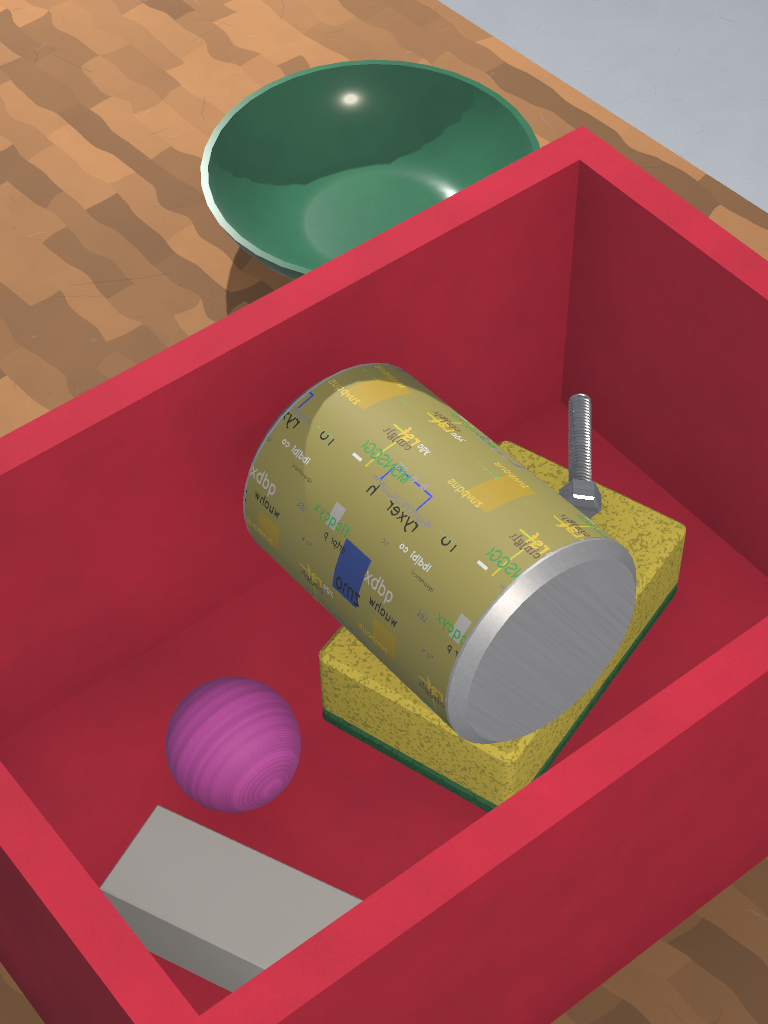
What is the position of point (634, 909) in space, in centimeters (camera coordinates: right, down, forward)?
(7.3, 11.5, 56.1)

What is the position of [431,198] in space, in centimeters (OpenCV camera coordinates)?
(2.0, -13.1, 81.2)

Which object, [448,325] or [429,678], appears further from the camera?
[448,325]

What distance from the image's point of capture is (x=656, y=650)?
0.66 metres

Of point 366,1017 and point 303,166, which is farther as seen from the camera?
point 303,166

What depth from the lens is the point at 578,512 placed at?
574 mm

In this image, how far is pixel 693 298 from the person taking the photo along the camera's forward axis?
0.63 m

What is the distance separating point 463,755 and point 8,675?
148 millimetres

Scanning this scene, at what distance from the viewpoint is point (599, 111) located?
85.4cm

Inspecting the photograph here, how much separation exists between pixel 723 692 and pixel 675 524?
14.9 cm

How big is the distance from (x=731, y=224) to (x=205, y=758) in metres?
0.35

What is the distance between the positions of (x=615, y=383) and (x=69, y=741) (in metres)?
0.23

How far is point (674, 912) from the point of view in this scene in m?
0.59

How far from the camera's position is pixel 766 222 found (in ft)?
2.64

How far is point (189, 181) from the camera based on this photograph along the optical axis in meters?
0.83

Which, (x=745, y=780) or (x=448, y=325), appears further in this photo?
(x=448, y=325)

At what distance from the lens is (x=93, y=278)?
2.590ft
